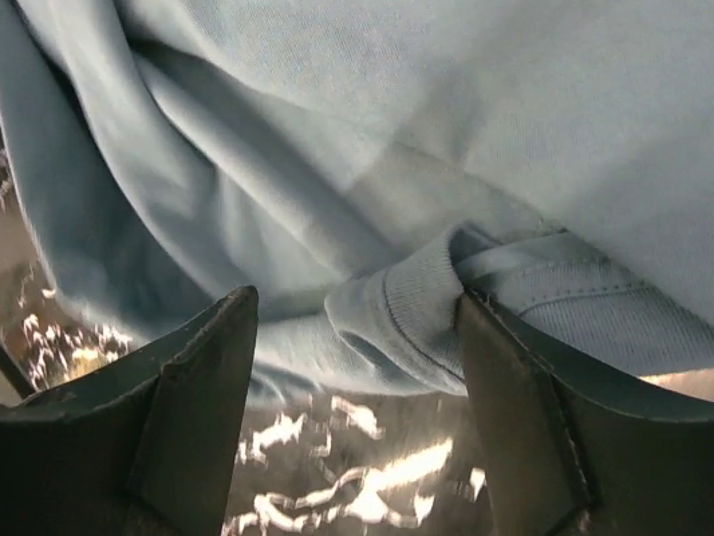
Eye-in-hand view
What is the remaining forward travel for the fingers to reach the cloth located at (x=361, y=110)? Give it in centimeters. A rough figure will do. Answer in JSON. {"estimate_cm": 3}
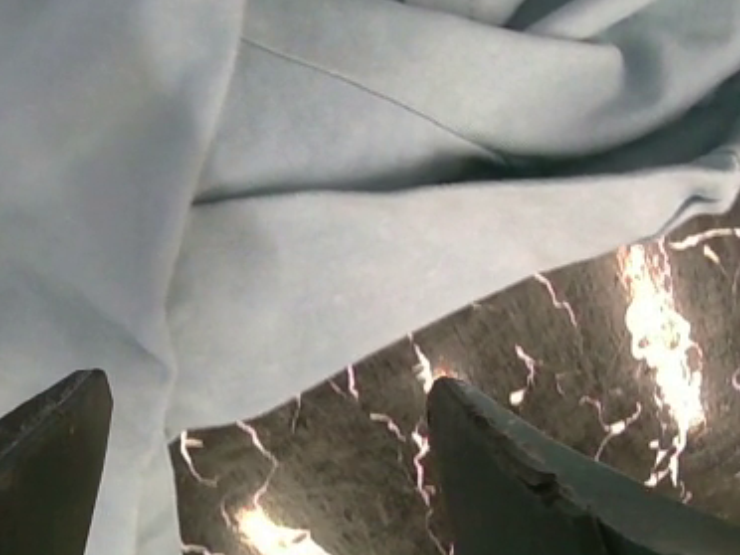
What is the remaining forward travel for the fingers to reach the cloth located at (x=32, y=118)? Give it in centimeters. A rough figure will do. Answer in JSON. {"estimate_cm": 7}
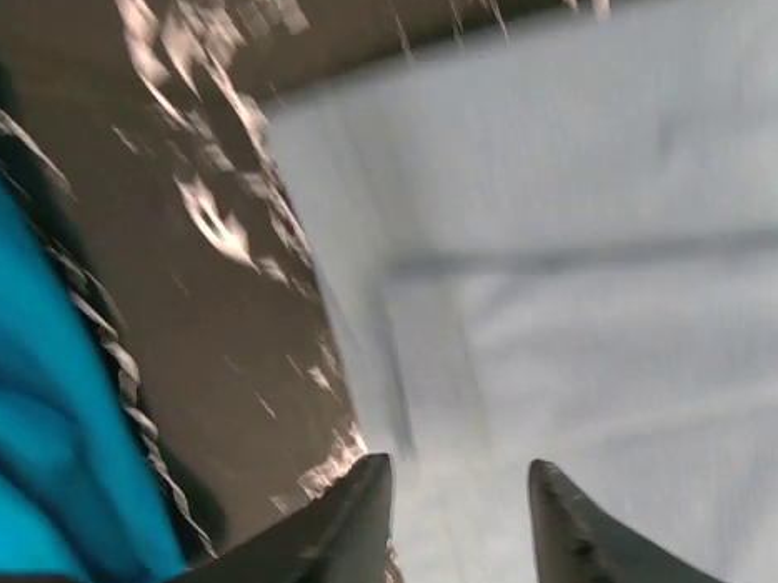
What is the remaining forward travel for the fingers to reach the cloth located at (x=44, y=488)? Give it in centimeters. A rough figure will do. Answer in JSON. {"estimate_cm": 3}
